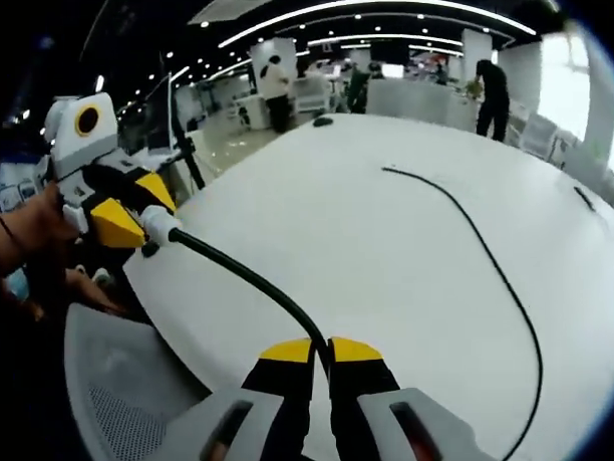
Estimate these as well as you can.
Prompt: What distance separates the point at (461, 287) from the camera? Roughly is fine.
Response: 9 inches

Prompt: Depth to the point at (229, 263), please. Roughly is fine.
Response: 4 inches

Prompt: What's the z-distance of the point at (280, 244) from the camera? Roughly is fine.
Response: 15 inches

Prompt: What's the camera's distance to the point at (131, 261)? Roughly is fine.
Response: 16 inches

